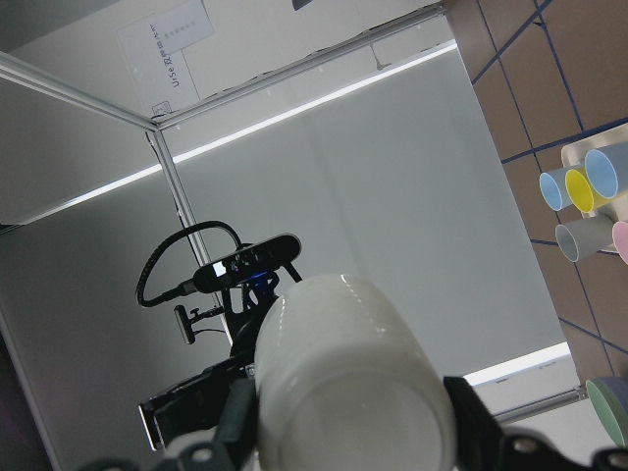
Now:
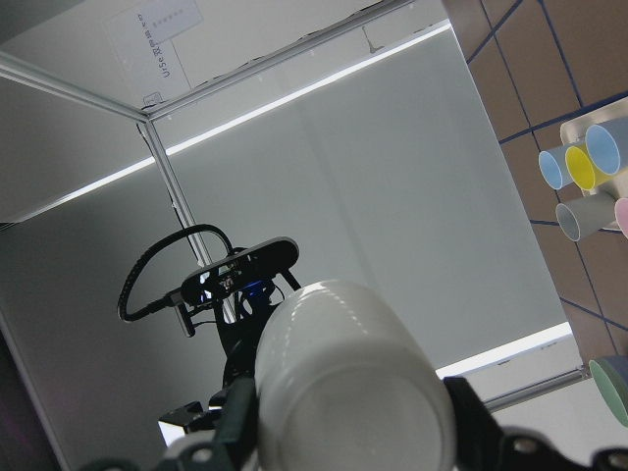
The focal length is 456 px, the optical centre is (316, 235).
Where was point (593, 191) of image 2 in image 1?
[592, 214]
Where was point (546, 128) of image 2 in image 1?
[547, 150]
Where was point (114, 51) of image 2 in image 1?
[125, 60]
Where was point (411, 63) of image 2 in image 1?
[417, 81]
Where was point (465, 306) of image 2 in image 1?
[464, 323]
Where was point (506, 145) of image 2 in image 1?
[508, 165]
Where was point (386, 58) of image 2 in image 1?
[392, 75]
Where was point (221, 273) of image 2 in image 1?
moved
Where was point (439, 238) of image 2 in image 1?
[440, 255]
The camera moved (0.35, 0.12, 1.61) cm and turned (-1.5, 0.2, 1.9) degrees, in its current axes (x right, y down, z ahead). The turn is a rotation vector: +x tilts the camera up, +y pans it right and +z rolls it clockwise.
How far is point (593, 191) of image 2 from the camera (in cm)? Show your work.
In image 1: (592, 214)
Lens distortion: small
Corrected for the turn = (592, 214) rotated by (1.5, -0.2, -1.9) degrees = (589, 193)
Disparity in x = 589 − 593 = -4 px, too small to triangulate
Depth by eye ≈ 88.0 cm
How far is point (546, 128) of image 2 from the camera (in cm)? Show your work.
In image 1: (547, 150)
Lens distortion: small
Corrected for the turn = (547, 150) rotated by (1.5, -0.2, -1.9) degrees = (543, 130)
Disparity in x = 543 − 546 = -3 px, too small to triangulate
Depth by eye ≈ 96.6 cm
